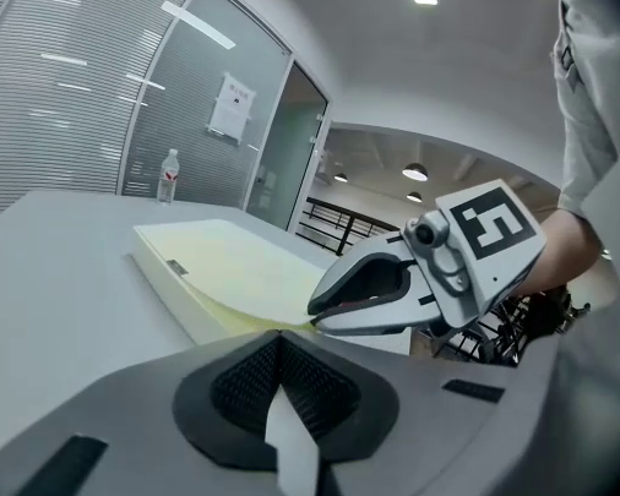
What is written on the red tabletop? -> The tabletop is white or pale grey, not red, and no writing is visible on it.
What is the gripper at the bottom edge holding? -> a thin white strip
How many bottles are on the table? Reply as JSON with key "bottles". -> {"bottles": 1}
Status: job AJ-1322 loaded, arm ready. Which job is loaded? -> AJ-1322
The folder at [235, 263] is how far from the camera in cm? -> Maybe 25.7 centimeters.
